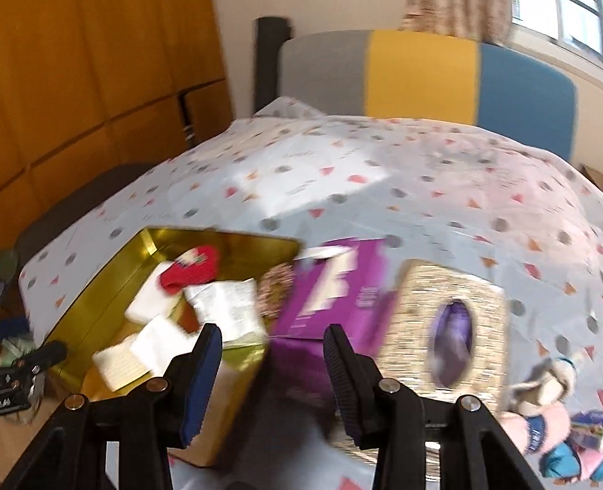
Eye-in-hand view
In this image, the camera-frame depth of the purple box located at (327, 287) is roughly 7.6 inches.
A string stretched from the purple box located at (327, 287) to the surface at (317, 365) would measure 2.1 inches.
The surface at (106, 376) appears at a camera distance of 9.2 inches.
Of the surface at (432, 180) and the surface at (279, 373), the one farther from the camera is the surface at (432, 180).
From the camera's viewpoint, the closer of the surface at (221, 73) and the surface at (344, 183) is the surface at (344, 183).
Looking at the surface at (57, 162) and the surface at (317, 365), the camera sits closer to the surface at (317, 365).
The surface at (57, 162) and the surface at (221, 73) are 39.5 inches apart.
